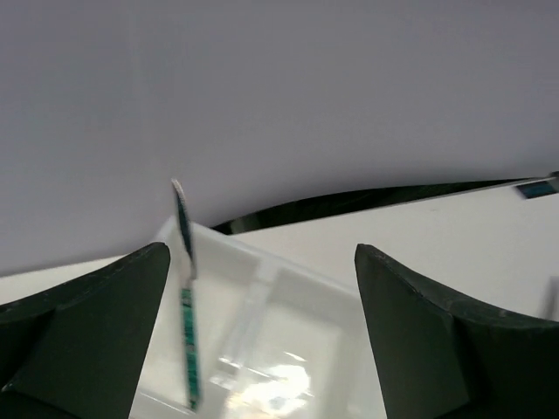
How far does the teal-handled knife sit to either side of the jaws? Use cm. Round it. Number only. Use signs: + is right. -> -9
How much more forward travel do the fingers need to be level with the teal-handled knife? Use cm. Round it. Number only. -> 8
